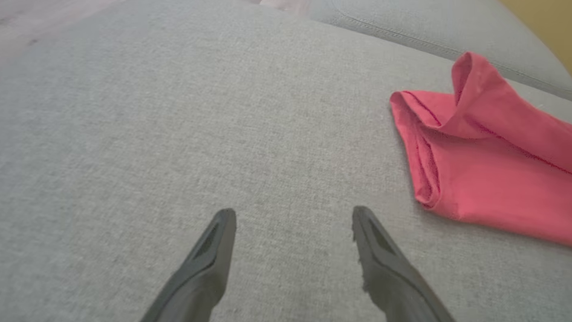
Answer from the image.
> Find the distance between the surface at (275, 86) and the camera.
approximately 23.6 cm
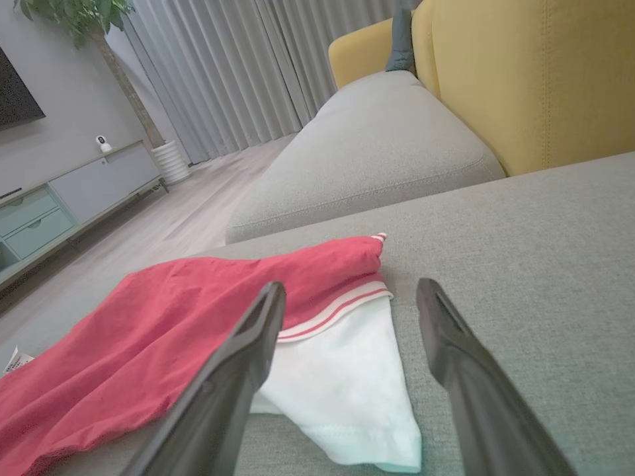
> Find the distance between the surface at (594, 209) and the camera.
approximately 24.2 cm
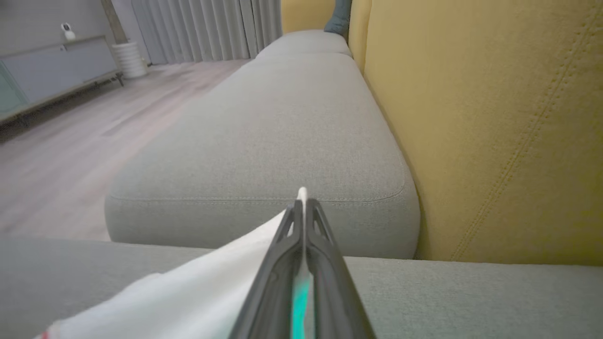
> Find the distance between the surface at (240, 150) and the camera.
approximately 41.2 cm
